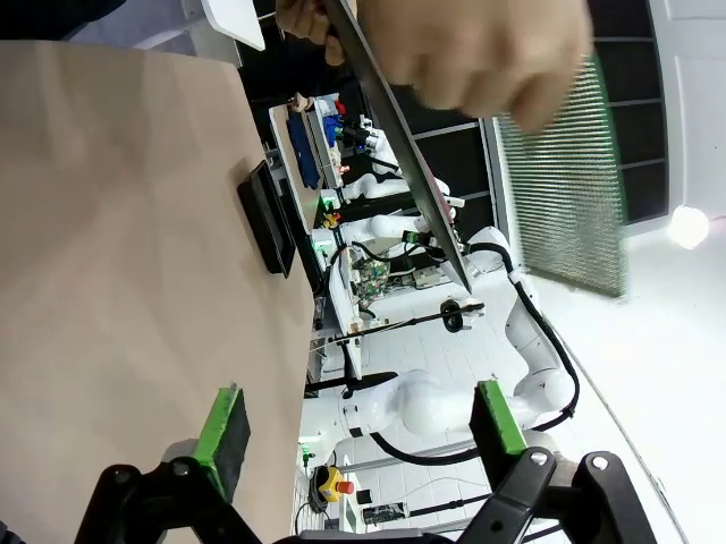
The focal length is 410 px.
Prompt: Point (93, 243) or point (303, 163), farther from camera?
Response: point (303, 163)

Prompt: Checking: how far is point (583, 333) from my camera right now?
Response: approx. 3701 mm

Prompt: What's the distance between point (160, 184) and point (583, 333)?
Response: approx. 4171 mm

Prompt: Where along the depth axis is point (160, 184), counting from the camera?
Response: approx. 382 mm

